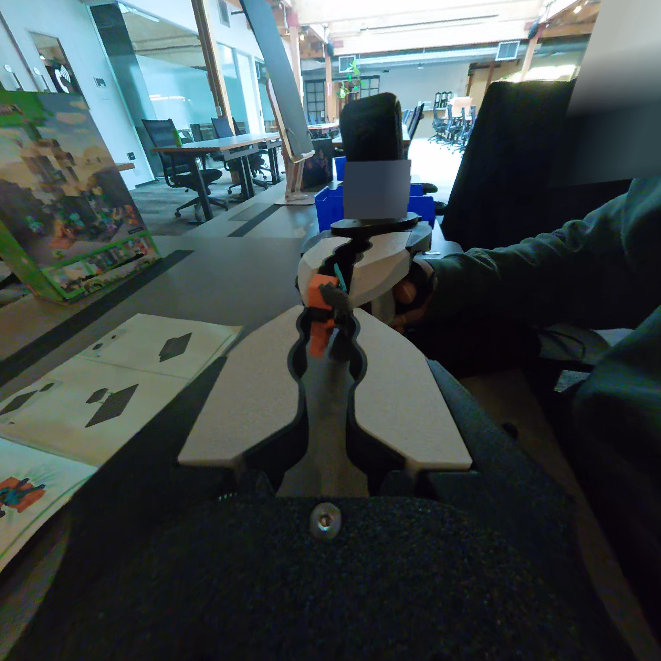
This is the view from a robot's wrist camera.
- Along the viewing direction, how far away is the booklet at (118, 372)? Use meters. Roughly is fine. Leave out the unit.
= 0.31
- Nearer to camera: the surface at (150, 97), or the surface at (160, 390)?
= surface at (160, 390)
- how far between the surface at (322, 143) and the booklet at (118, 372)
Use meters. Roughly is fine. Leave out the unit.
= 1.38
